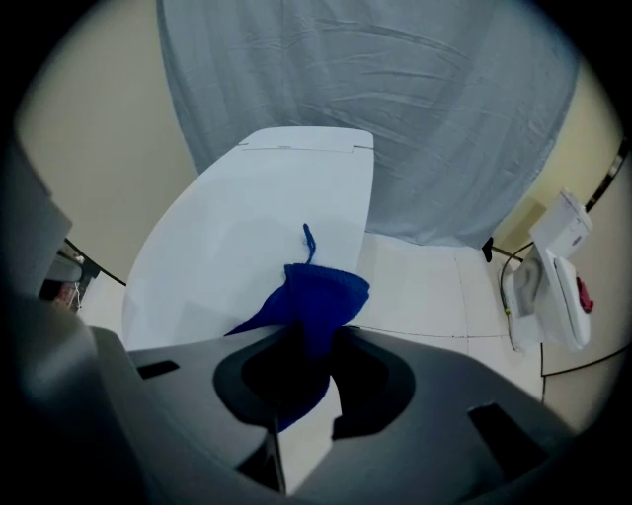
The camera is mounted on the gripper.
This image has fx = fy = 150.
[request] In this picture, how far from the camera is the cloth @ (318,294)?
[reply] 4.2 in.
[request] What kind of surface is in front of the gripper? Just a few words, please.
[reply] A white tabletop
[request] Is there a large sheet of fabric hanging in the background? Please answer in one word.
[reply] Yes
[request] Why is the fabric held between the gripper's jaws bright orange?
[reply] The fabric between the jaws is actually blue, not orange.
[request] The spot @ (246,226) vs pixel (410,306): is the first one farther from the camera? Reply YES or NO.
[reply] NO.
